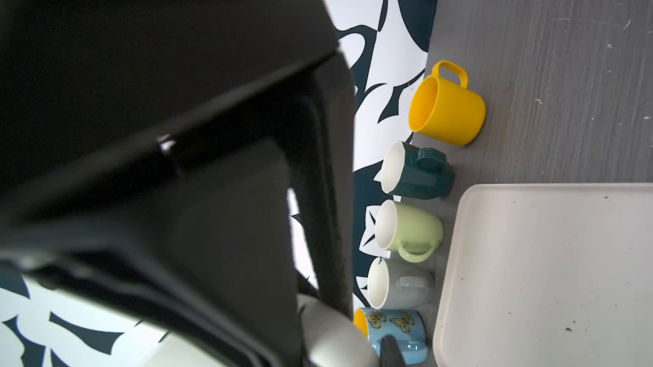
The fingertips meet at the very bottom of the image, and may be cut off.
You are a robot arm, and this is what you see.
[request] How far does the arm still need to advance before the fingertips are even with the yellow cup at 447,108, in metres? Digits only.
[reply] 0.328
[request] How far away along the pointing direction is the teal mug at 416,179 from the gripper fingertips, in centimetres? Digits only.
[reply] 31.8
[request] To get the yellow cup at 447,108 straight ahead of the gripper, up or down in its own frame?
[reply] up
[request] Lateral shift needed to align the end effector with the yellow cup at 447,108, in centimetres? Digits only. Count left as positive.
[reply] -12.9
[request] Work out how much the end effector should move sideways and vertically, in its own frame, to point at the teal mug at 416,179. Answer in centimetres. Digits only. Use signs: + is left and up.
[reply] [-9.2, -4.9]
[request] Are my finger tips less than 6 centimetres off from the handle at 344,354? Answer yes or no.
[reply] yes
